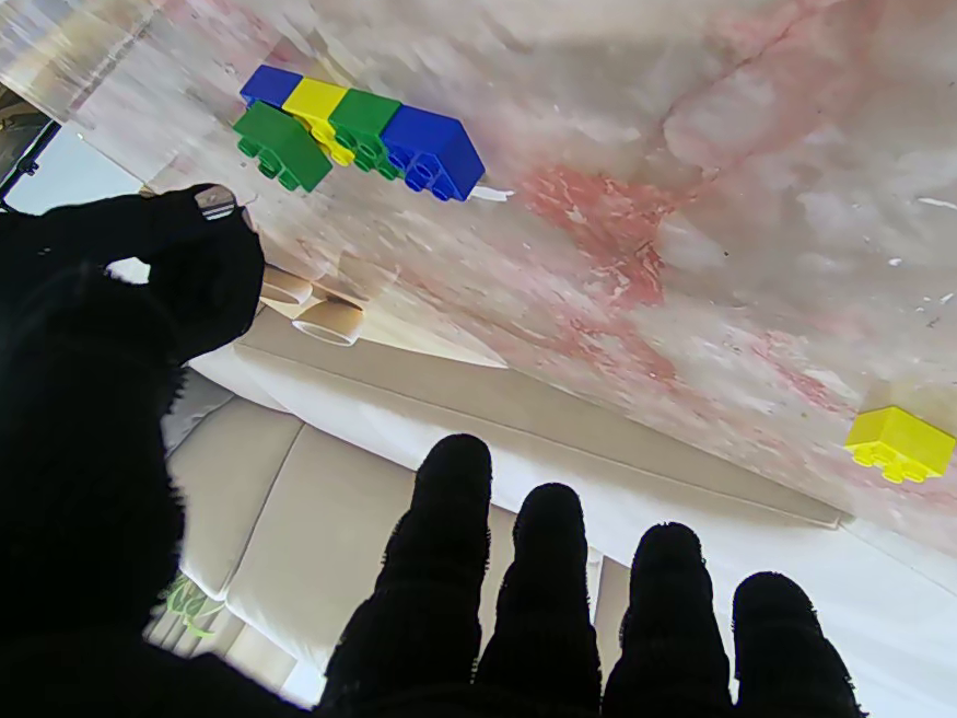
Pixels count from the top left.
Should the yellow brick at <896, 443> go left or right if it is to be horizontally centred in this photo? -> left
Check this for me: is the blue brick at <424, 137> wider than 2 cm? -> yes
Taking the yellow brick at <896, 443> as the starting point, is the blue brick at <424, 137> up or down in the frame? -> up
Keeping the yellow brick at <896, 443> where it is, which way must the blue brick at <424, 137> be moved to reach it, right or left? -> right
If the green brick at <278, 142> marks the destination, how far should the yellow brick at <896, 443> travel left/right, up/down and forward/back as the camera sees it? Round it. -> 28 cm left, then 14 cm up, then 1 cm forward
